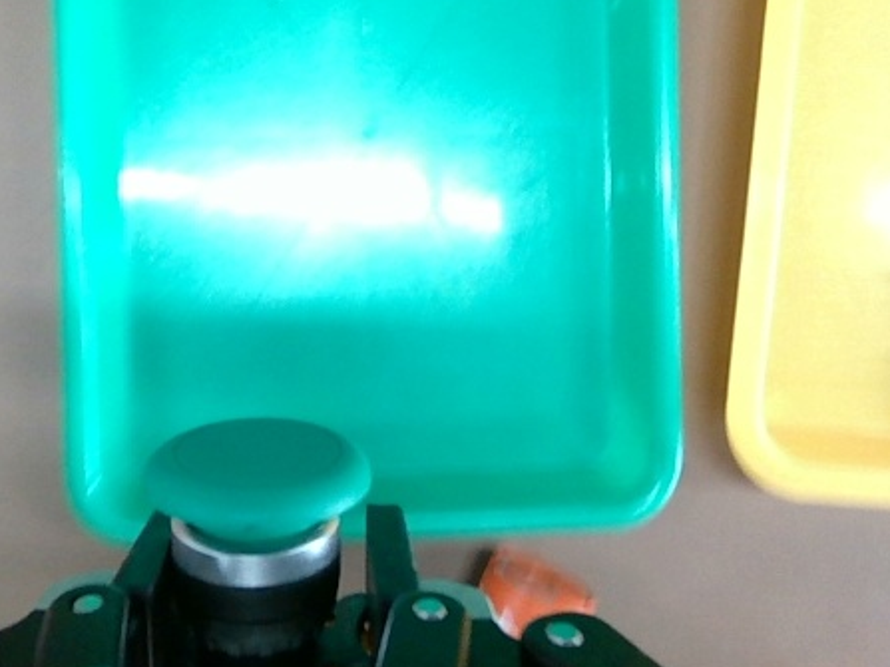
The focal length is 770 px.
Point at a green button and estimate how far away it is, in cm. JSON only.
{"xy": [253, 482], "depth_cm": 13.0}
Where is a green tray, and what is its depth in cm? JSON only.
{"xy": [367, 20], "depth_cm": 33.1}
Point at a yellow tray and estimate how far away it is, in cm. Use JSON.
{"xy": [855, 255], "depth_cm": 34.2}
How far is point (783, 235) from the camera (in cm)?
34.0
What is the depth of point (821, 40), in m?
0.339
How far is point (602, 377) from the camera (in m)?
0.339
